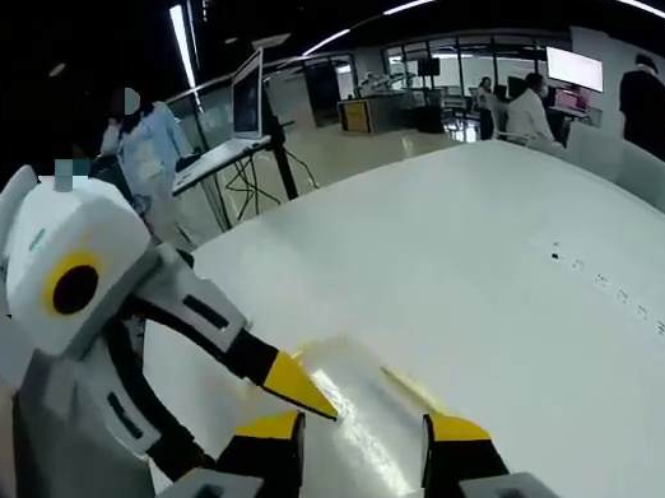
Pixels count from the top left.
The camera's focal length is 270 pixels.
Relative to the camera, the spot at pixel (x=149, y=344) sits at a depth of 32.0 cm.
The distance between the lens and the spot at pixel (x=494, y=284) is 27.6 cm.
The real-world distance between the spot at pixel (x=494, y=284) and the spot at pixel (x=149, y=344) is approximately 48.9 cm.
In this photo, of the spot at pixel (x=559, y=257) and the spot at pixel (x=514, y=205), the one closer to the camera is the spot at pixel (x=559, y=257).
In this image, the depth of the spot at pixel (x=491, y=142) is roughly 84.1 cm.
The spot at pixel (x=198, y=338) appears at a camera distance of 11.4 cm.
From the viewpoint of this photo, the spot at pixel (x=344, y=487) is 14.2 cm away.
